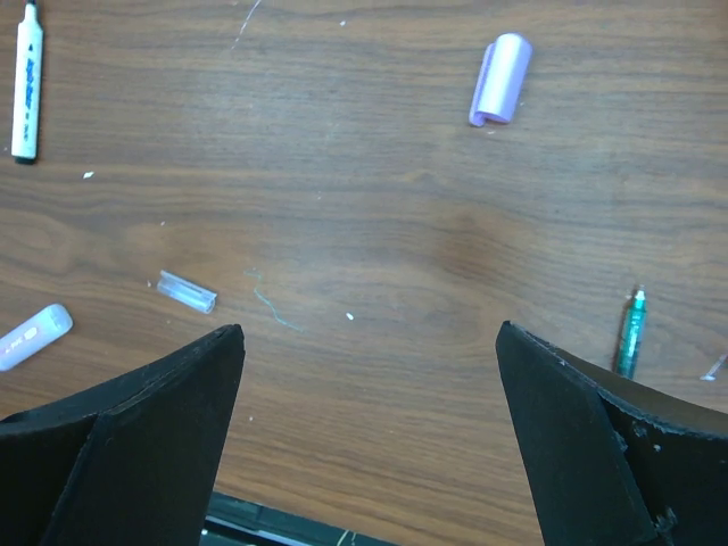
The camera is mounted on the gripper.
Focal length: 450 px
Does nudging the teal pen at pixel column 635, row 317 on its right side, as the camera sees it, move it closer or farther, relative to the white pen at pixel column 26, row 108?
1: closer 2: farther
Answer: 1
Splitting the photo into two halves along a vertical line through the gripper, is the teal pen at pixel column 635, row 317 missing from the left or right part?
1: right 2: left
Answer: 2
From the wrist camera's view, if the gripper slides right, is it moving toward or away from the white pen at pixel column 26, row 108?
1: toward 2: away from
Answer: 2
